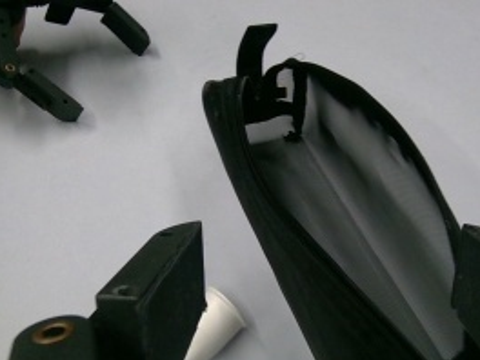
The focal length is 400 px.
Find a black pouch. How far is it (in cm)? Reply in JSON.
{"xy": [351, 217], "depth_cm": 24.2}
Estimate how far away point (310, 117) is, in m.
0.265
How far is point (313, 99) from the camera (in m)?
0.247
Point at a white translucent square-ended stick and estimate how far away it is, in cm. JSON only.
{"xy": [222, 322], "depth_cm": 18.2}
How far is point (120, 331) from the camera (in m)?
0.067
